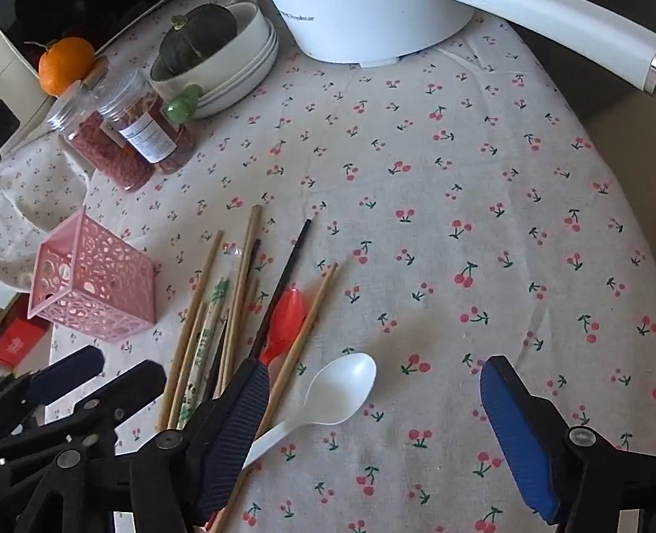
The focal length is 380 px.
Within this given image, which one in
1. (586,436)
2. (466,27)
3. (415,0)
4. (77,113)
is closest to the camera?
(586,436)

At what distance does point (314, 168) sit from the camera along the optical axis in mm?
317

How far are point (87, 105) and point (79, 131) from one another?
2.9 centimetres

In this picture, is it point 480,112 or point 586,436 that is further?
point 480,112

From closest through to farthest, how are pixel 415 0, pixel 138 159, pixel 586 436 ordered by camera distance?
pixel 586 436 → pixel 415 0 → pixel 138 159

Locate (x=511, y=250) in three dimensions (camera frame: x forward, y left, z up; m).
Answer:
(0.224, -0.118, 0.011)

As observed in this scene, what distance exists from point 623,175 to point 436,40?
0.452m

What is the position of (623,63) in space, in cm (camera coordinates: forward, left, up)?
(15.4, -17.7, 12.8)

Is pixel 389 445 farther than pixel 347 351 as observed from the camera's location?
No

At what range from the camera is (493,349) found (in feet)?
0.667

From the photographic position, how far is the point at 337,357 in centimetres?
23.8

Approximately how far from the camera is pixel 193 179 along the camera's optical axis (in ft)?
1.216

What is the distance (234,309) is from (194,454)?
0.667 feet

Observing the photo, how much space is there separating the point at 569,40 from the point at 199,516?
298 millimetres

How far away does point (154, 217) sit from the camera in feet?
1.213

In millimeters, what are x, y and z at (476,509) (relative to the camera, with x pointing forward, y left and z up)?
(165, -77, -136)

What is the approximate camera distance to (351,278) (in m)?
0.260

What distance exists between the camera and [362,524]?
0.607 feet

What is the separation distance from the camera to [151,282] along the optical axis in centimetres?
32.7

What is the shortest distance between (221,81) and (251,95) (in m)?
0.049

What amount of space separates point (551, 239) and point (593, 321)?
0.204 feet

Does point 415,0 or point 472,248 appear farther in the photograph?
point 415,0

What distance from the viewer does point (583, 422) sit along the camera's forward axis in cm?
16.2
